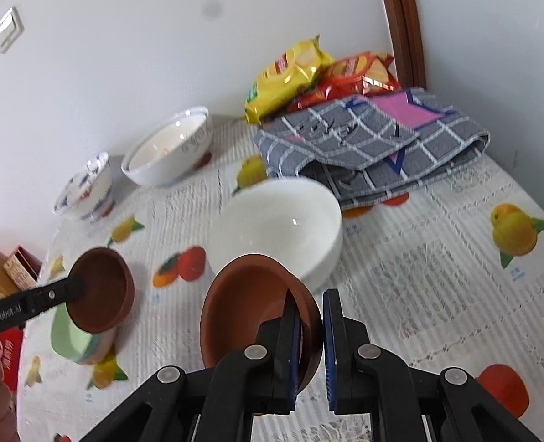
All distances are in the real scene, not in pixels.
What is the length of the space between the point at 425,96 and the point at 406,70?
273 millimetres

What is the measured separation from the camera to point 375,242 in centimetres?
26.2

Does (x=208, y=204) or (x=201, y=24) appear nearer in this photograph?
(x=208, y=204)

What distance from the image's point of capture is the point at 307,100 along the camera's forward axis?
0.46 meters

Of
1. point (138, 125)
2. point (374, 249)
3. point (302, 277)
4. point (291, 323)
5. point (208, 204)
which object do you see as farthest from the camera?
point (138, 125)

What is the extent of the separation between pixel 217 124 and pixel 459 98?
519 millimetres

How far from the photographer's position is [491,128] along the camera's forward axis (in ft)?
1.21

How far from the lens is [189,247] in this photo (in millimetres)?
357

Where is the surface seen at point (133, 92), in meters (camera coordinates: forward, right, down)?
(0.515, -0.311, -0.276)

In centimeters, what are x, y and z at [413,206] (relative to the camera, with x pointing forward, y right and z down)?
(27.1, 14.9, -1.6)

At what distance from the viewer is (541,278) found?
6.35 inches

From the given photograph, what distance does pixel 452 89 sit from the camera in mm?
439

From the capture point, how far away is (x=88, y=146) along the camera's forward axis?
1.860ft

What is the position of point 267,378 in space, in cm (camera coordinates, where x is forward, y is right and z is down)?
(7.2, -0.2, 4.5)

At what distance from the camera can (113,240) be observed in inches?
17.35

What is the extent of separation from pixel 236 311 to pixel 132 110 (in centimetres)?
58.5

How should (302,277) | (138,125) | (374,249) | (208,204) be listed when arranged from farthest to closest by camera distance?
(138,125) → (208,204) → (374,249) → (302,277)

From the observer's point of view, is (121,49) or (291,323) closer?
(291,323)

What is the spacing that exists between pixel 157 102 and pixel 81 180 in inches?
10.58

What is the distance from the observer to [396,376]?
0.203 feet

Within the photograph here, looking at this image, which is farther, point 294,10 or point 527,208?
point 294,10

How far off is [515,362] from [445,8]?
0.55m

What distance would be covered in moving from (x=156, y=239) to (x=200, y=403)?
1.201 feet
